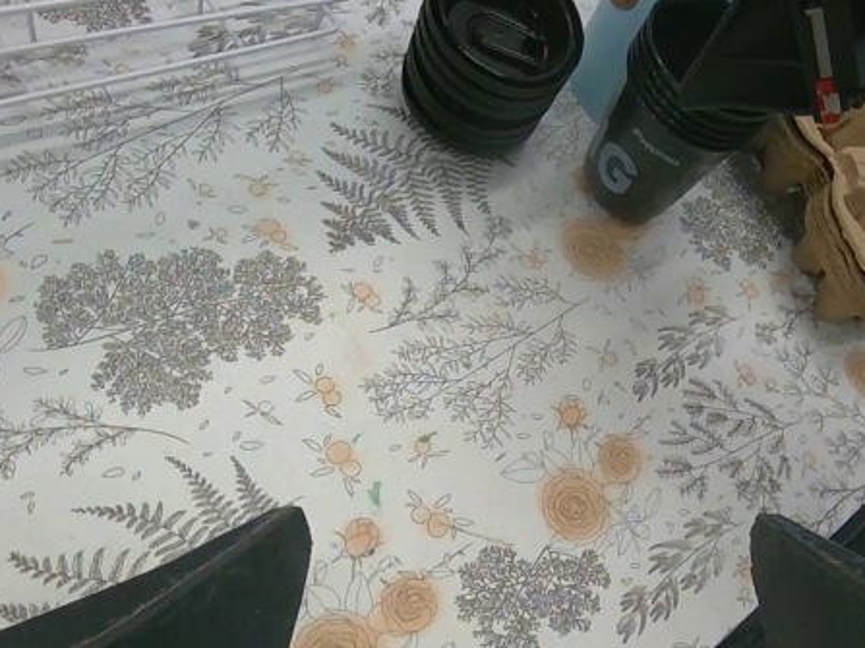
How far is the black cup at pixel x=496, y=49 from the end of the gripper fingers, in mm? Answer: It measures 364 millimetres.
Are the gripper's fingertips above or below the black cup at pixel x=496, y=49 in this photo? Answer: In the photo, the gripper's fingertips are below the black cup at pixel x=496, y=49.
